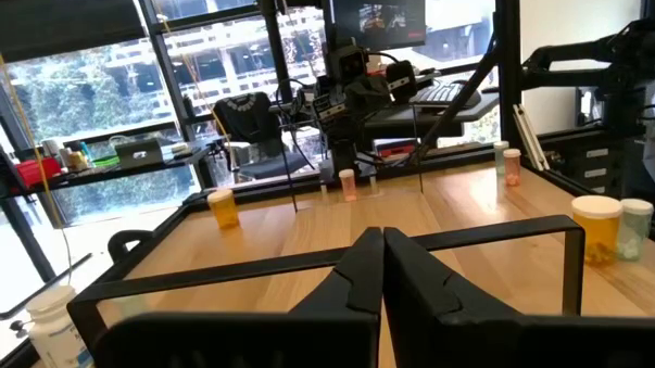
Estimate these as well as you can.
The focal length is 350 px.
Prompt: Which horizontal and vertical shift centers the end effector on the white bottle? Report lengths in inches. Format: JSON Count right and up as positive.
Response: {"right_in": -11.8, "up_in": -7.8}

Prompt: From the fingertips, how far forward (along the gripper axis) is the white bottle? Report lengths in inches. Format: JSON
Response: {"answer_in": 6.8}

